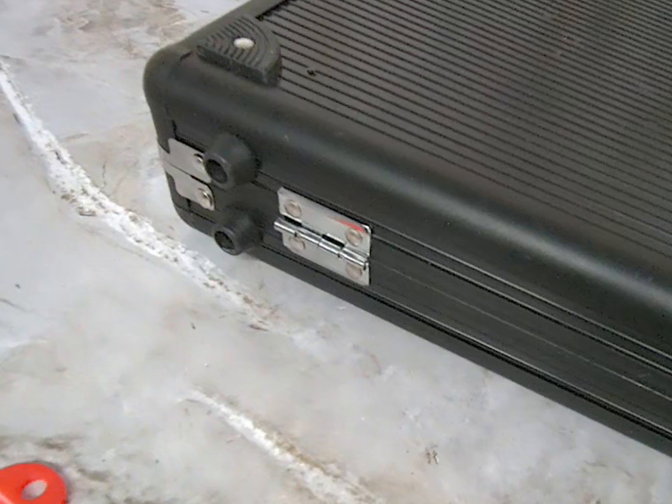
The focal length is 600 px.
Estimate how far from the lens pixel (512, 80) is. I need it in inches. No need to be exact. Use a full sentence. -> The camera is separated from pixel (512, 80) by 8 in.
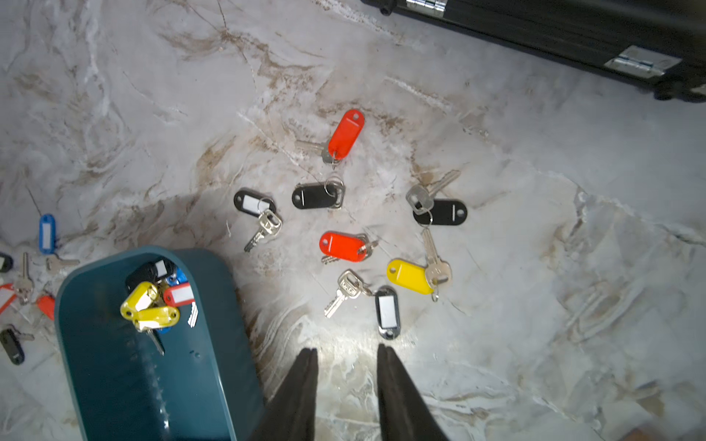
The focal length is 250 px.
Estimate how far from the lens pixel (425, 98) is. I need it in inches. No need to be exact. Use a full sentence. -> The camera is separated from pixel (425, 98) by 9 in.
